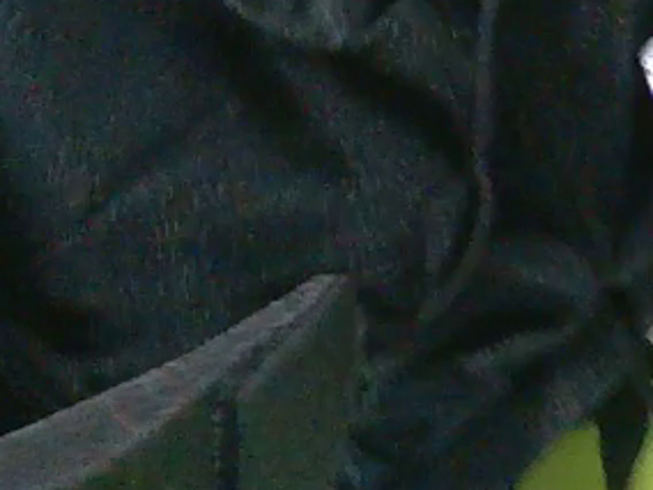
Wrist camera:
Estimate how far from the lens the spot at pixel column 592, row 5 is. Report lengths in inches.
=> Maybe 5.3 in.
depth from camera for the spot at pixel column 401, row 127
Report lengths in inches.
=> 6.4 in.
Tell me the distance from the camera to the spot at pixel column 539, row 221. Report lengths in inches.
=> Depth: 6.2 in.
